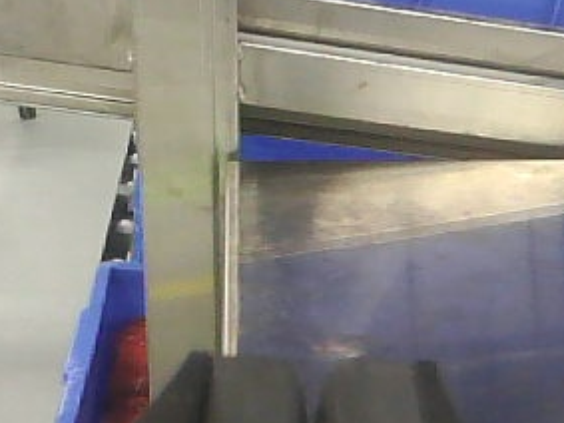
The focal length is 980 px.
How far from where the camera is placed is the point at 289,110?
622 mm

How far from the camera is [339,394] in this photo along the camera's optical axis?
10.4 centimetres

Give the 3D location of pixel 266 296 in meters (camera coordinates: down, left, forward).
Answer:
(0.039, 0.007, 0.449)

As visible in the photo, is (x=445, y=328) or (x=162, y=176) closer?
(x=445, y=328)

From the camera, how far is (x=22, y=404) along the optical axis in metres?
1.64

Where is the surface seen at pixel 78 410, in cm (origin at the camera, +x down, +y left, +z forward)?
(20.0, 20.6, 100.2)

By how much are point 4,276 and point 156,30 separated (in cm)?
156.8

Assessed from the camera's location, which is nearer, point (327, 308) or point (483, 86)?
point (327, 308)

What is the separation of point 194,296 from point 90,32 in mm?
185

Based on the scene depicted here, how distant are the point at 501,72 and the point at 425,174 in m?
0.10

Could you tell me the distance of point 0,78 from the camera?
668mm

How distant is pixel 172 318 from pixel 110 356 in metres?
0.50

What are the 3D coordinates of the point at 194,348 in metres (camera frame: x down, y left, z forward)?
(0.089, 0.057, 0.644)

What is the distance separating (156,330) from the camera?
2.166 feet

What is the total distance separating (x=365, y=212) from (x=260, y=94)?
0.12 m

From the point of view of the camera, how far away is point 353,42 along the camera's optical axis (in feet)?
2.13

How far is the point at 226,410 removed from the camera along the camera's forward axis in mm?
101

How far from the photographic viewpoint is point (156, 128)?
0.61 meters

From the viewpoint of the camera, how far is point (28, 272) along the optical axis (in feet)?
6.81

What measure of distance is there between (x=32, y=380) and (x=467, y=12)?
4.021 ft
